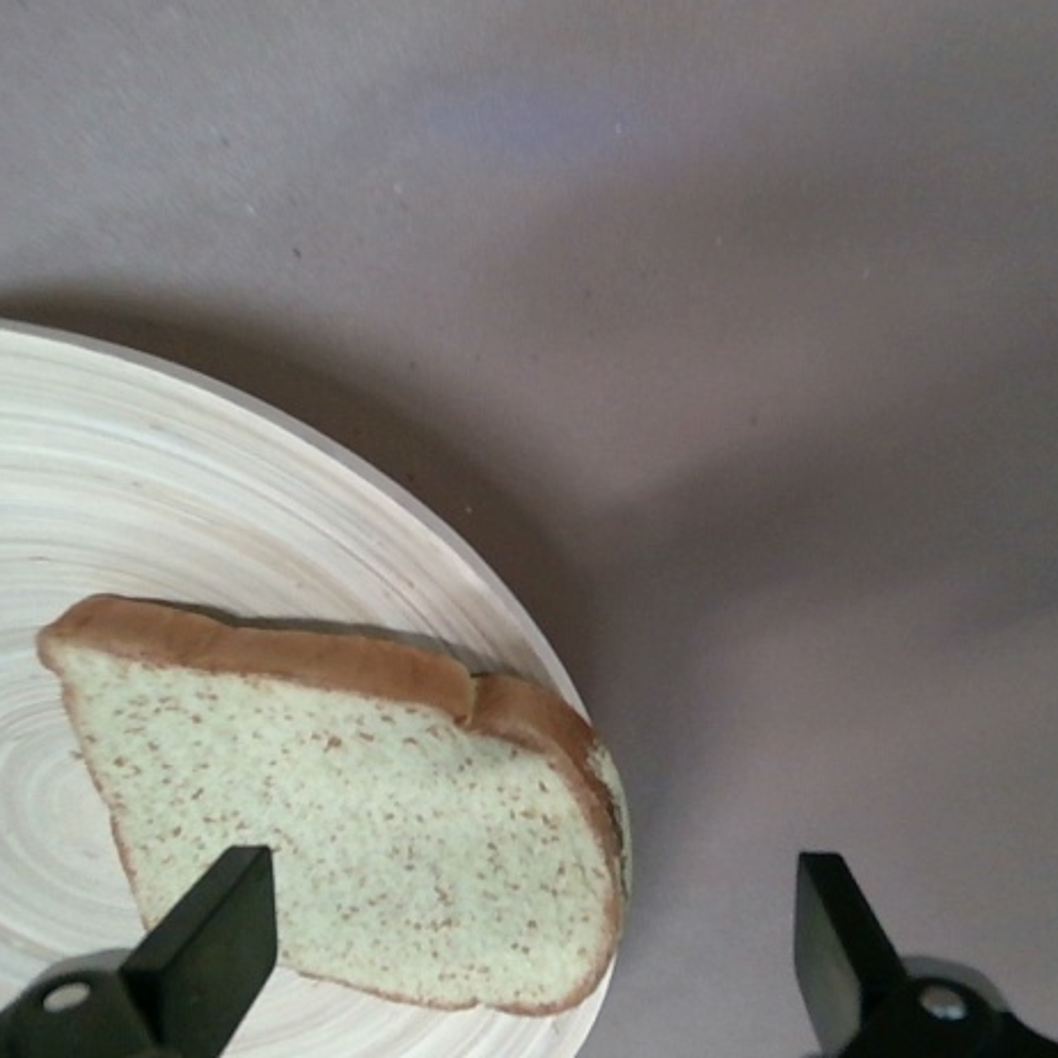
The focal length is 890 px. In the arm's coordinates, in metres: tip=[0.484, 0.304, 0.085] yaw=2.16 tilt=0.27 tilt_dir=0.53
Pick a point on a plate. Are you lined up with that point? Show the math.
Plate: pixel (1, 591)
Going straight down, the gripper lands at: (551, 773)
Error right in the image ≈ -0.140 m
Error up in the image ≈ 0.025 m
Image right, in the arm's axes = (cos(yaw), sin(yaw)) = (cos(2.16), sin(2.16)) = (-0.556, 0.831)
Image up, in the arm's axes = (-sin(yaw), cos(yaw)) = (-0.831, -0.556)
Move = error right × image right + error up × image up = -0.140 × (-0.556, 0.831) + 0.025 × (-0.831, -0.556) = (0.057, -0.130) m
Goal = tip + move = (0.484, 0.304) + (0.057, -0.130) = (0.541, 0.174) m
Distance to move = √(0.057² + (-0.130)²) = 0.142 m
Lined up (within 0.02 m)? 0.142 ≥ 0.02, so no
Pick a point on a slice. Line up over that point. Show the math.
Slice: pixel (356, 820)
Going straight down, the gripper lands at: (551, 773)
Error right in the image ≈ -0.049 m
Error up in the image ≈ -0.024 m
Image right, in the arm's axes = (cos(yaw), sin(yaw)) = (cos(2.16), sin(2.16)) = (-0.556, 0.831)
Image up, in the arm's axes = (-sin(yaw), cos(yaw)) = (-0.831, -0.556)
Move = error right × image right + error up × image up = -0.049 × (-0.556, 0.831) + (-0.024) × (-0.831, -0.556) = (0.047, -0.027) m
Goal = tip + move = (0.484, 0.304) + (0.047, -0.027) = (0.531, 0.277) m
Distance to move = √(0.047² + (-0.027)²) = 0.054 m
Lined up to begin with (within 0.02 m)? 0.054 ≥ 0.02, so no
